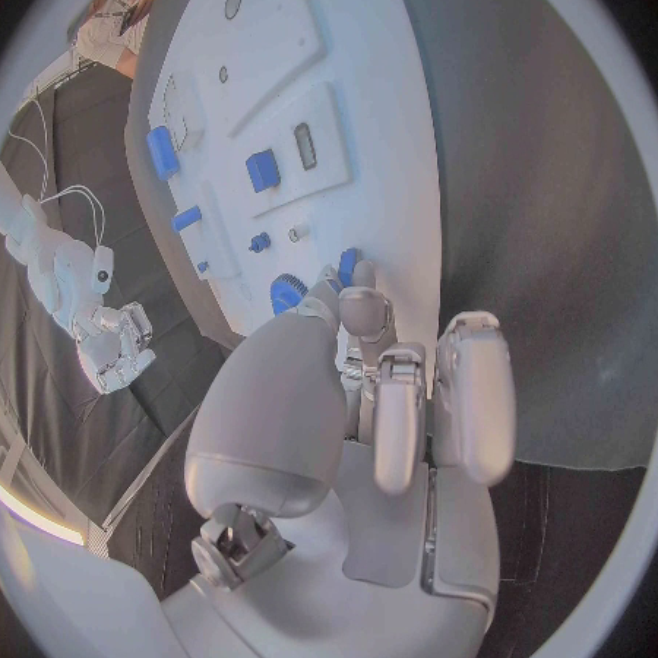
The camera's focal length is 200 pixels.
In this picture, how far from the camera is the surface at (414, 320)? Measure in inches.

6.0 in

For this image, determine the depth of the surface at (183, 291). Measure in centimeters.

56.1 cm

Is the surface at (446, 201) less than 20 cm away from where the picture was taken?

yes

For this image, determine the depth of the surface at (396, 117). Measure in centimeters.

8.1 cm

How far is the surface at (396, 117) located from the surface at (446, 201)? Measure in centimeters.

4.7 cm

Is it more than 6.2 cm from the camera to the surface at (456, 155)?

yes

